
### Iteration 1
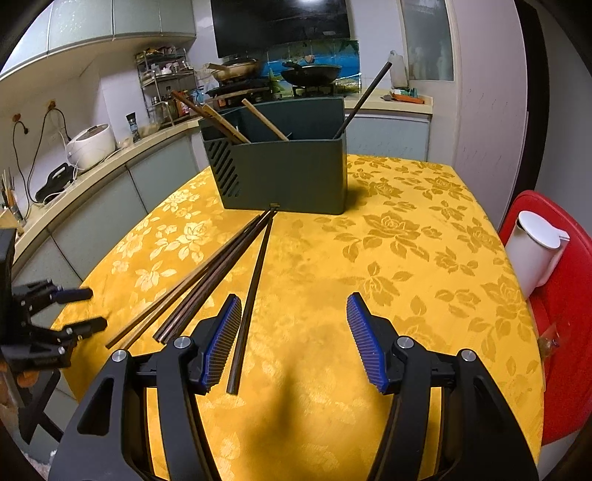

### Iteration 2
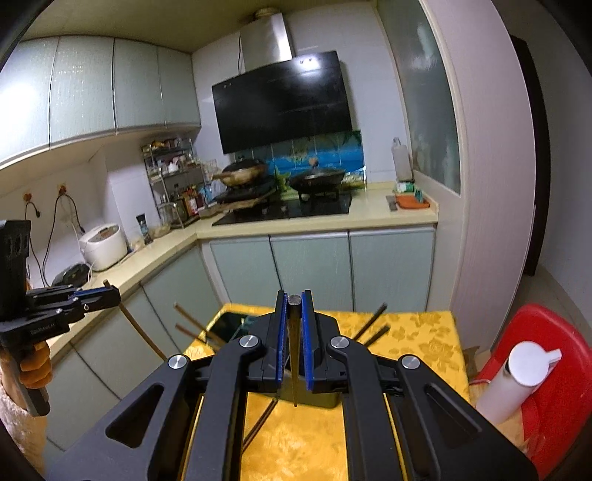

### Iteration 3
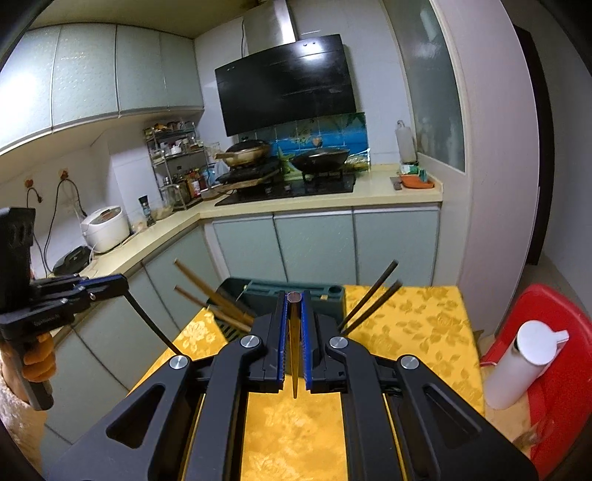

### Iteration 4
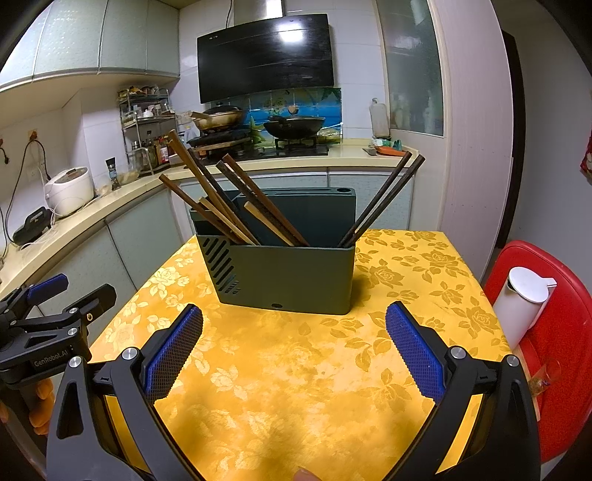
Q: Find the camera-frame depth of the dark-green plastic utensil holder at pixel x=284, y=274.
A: 29.2 centimetres
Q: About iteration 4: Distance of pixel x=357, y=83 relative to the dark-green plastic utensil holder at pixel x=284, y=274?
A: 139.3 centimetres
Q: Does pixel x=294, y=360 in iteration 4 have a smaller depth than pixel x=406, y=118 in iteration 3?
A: yep
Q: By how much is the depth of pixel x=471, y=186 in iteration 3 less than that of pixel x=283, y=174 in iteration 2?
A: 99.5 centimetres
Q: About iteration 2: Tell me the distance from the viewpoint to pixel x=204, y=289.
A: 123.8 centimetres
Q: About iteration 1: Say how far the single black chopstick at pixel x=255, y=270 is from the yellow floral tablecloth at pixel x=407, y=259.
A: 17.8 centimetres
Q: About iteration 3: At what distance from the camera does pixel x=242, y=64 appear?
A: 109.0 centimetres
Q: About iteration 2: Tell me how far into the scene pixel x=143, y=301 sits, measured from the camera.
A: 81.9 centimetres
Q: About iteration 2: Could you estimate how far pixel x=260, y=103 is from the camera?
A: 119.5 centimetres
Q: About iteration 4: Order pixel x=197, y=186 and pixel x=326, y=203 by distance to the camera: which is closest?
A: pixel x=326, y=203
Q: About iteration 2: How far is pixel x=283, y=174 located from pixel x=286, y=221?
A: 57.7 centimetres
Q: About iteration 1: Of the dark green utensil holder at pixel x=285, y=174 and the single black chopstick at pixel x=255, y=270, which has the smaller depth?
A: the single black chopstick
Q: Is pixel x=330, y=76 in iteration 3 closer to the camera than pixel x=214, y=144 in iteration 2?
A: yep
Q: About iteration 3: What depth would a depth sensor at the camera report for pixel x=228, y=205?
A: 115.7 centimetres
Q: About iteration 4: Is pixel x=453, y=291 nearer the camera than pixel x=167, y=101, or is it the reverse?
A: pixel x=453, y=291
